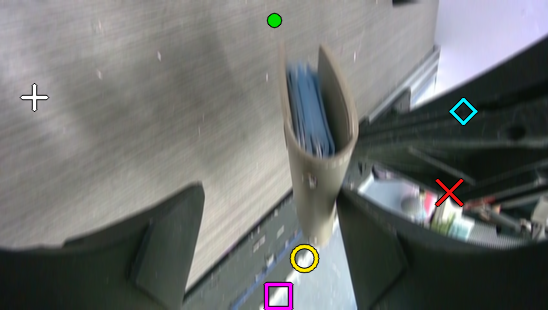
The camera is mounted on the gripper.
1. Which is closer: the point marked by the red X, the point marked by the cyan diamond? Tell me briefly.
The point marked by the cyan diamond is nearer.
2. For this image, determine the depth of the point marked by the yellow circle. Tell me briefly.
Somewhere near 365mm.
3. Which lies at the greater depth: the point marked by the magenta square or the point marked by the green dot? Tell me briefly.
The point marked by the magenta square is farther.
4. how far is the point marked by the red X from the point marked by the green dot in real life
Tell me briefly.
I get 180mm.
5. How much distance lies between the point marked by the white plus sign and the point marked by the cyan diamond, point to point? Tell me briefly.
They're about 207mm apart.
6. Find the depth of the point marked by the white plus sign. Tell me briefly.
I'd say 125mm.
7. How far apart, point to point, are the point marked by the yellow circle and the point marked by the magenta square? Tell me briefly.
About 57mm apart.
